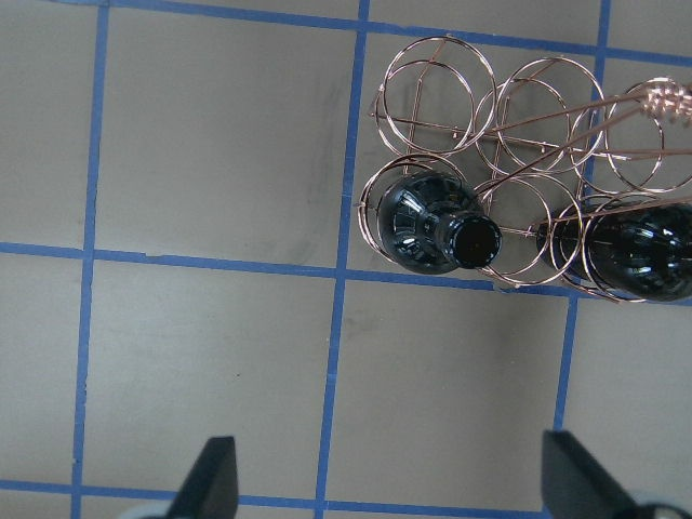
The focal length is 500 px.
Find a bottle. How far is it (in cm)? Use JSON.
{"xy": [416, 205], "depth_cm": 31.9}
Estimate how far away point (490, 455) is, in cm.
51.4
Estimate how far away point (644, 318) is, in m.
0.508
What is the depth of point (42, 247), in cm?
47.6
